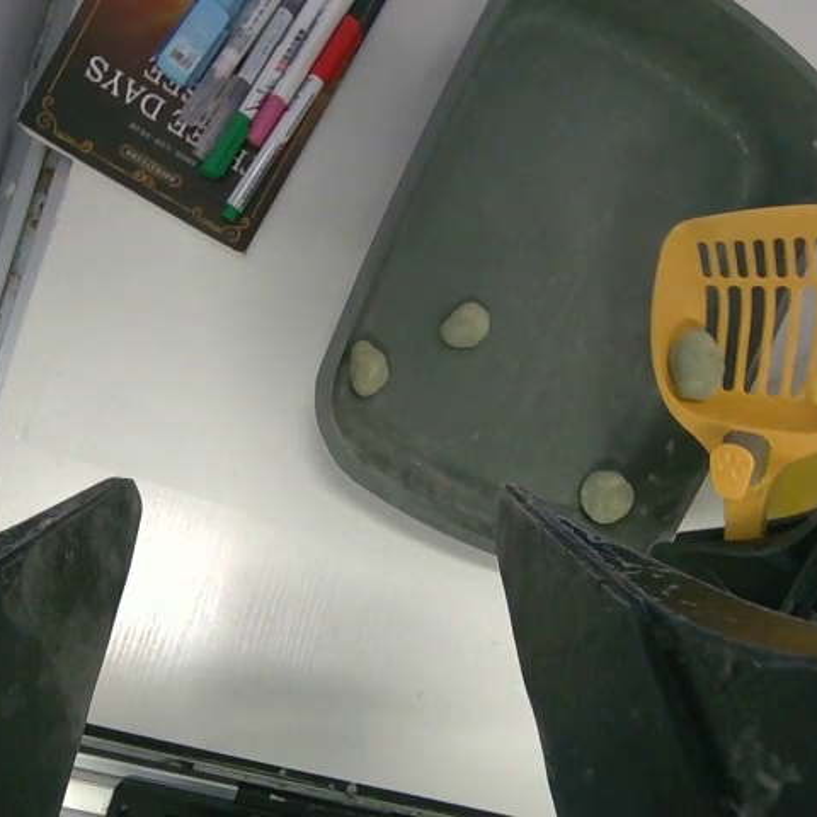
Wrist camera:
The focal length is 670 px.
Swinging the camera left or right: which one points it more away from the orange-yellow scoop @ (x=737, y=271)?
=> Left.
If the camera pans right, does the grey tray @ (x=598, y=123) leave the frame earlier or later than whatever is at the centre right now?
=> Later.
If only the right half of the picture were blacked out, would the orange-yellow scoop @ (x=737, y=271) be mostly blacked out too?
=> Yes.
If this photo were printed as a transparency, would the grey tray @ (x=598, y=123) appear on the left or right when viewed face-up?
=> Right.
